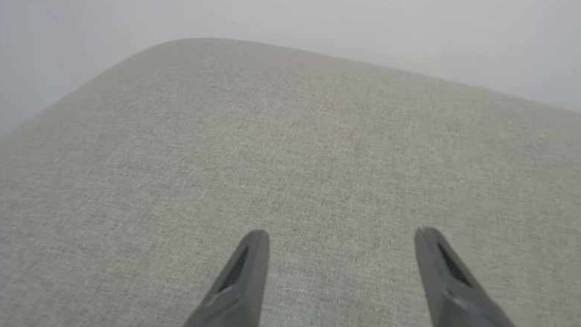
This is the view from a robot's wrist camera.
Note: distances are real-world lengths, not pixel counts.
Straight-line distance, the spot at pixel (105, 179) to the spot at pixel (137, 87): 0.13m.
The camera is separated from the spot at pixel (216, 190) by 0.23m.
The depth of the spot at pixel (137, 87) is 0.34m.
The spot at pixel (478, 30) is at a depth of 0.49m.
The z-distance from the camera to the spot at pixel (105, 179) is 0.24m.
